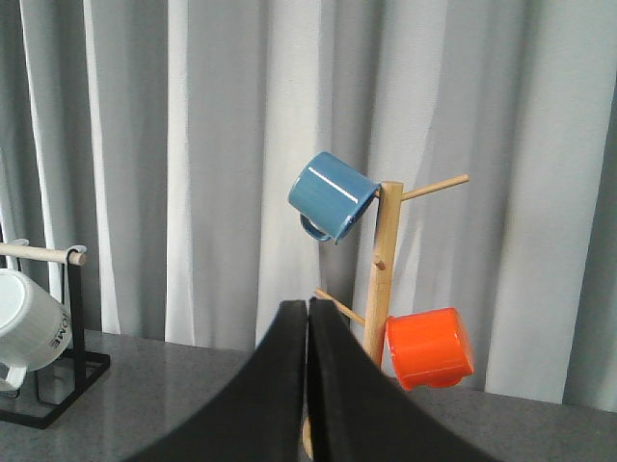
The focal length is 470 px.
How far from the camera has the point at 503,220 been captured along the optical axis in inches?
22.86

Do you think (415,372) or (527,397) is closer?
(415,372)

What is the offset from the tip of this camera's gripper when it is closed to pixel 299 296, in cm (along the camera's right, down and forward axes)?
(-1.1, 7.4, 53.2)

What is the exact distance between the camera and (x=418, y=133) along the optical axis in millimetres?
551

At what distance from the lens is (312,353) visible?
90mm

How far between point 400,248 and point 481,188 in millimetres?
122

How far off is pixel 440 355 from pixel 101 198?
1.589 feet

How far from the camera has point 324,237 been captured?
1.645 feet

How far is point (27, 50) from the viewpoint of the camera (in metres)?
0.633

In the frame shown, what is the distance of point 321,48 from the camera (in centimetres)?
56.2

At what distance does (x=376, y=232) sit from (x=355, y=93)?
21.4 centimetres

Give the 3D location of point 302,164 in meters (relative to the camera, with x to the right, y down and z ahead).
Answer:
(-0.004, -0.071, 0.602)

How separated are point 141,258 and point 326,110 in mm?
352

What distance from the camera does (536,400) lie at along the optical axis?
2.019ft

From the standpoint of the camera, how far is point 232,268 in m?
0.671

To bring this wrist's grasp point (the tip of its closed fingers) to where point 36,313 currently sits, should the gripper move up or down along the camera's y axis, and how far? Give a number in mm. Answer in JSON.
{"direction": "down", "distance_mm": 64}

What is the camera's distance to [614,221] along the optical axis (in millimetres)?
553

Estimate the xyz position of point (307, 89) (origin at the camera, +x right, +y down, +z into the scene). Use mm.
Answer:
(2, -159, 578)

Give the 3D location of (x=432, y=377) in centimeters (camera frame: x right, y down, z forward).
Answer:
(12.3, 15.3, 46.2)

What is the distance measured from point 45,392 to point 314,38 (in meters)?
0.523

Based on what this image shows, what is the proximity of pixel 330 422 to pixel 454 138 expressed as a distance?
534 millimetres

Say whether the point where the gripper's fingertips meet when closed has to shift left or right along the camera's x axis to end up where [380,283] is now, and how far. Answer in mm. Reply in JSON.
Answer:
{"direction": "right", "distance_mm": 71}

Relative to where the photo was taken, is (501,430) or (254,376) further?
(501,430)

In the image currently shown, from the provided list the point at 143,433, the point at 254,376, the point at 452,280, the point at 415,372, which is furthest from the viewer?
the point at 452,280

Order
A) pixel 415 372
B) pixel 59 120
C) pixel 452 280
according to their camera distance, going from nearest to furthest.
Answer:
1. pixel 415 372
2. pixel 452 280
3. pixel 59 120

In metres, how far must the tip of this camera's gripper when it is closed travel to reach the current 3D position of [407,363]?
0.371

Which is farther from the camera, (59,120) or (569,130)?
(59,120)
